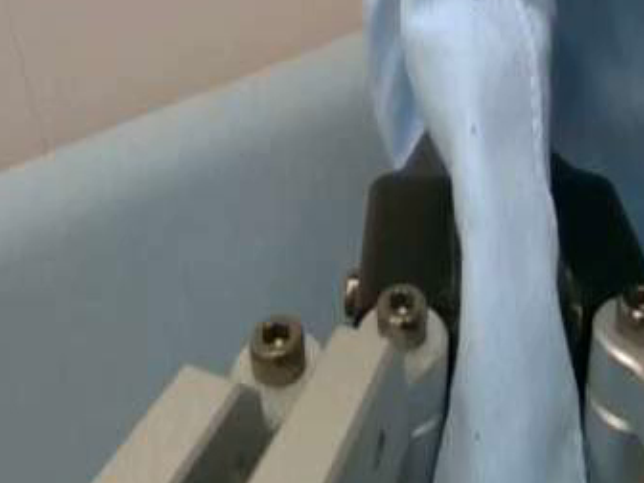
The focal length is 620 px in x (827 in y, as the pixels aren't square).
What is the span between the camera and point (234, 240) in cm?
58.1

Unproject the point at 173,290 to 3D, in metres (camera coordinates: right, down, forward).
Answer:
(-0.123, 0.030, 0.558)

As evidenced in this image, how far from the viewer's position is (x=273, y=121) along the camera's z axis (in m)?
0.596

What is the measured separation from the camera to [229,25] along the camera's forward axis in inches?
27.53

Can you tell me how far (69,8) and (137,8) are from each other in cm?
6.1

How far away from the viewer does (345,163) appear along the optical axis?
0.634 m

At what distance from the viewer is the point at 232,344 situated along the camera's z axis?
0.590 m

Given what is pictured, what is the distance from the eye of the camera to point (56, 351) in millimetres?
521

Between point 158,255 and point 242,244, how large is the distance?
74mm

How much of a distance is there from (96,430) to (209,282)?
12.2 centimetres

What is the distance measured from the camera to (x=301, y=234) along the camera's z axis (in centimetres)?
61.4

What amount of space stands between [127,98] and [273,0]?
0.592 feet

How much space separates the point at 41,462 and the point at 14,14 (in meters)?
0.303

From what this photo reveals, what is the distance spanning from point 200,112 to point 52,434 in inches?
8.90

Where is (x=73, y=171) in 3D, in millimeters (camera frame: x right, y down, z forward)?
(-194, -43, 526)

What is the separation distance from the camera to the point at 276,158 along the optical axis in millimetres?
595

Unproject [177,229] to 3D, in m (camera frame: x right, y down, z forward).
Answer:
(-0.120, -0.009, 0.555)

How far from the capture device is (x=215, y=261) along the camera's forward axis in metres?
0.574
